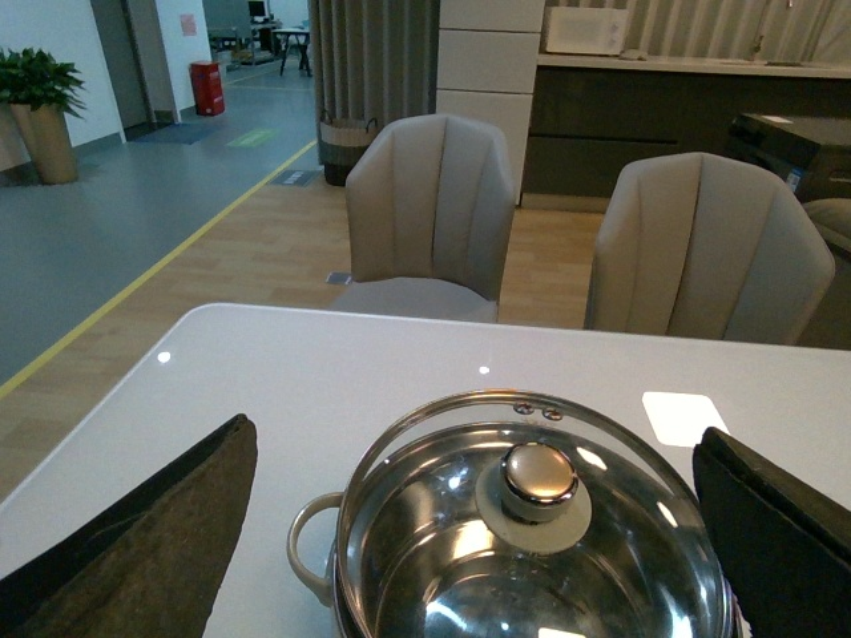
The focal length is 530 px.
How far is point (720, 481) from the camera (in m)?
0.091
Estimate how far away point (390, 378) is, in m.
0.717
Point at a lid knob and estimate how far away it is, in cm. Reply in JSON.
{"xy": [540, 480], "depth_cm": 30.1}
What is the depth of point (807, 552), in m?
0.074
